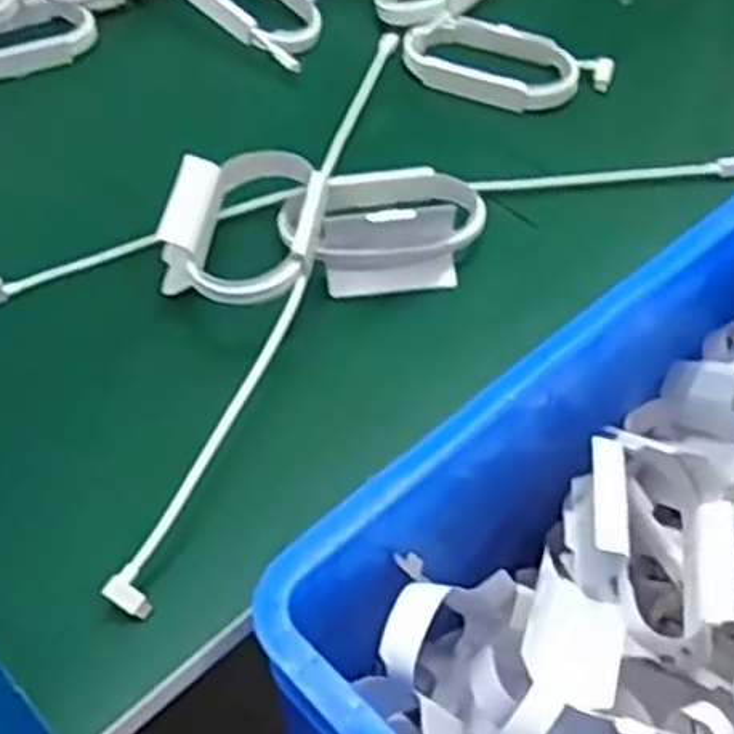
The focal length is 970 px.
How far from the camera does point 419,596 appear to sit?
1.563 ft

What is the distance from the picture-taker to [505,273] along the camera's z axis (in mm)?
643

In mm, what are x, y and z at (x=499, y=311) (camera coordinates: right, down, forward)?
(86, -36, 631)

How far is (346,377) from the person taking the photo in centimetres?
60.2

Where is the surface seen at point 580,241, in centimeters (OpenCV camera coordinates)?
(14.6, -8.6, 66.2)

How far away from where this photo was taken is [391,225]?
0.594 meters

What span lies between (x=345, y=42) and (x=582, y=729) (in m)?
0.539

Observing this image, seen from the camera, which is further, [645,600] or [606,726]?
[645,600]

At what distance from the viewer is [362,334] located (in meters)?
0.612

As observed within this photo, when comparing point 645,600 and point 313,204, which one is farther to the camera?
point 645,600

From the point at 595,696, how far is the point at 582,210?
32.7 cm

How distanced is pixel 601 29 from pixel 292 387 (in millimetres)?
430

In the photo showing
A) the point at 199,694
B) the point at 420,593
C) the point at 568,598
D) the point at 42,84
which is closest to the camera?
the point at 420,593

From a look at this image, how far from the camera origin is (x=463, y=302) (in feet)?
2.070

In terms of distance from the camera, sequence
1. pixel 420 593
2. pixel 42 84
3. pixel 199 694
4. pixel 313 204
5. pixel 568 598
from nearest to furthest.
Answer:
1. pixel 420 593
2. pixel 568 598
3. pixel 313 204
4. pixel 42 84
5. pixel 199 694

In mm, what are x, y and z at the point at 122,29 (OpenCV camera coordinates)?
(-196, -271, 797)

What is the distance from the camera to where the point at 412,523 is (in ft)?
1.720

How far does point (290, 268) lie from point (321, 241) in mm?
46

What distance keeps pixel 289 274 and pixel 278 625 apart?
0.212 m

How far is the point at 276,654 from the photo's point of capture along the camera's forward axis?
1.438 feet

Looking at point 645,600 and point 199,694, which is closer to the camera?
point 645,600

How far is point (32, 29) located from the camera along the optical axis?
79.1 centimetres

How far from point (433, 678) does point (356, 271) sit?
254 mm
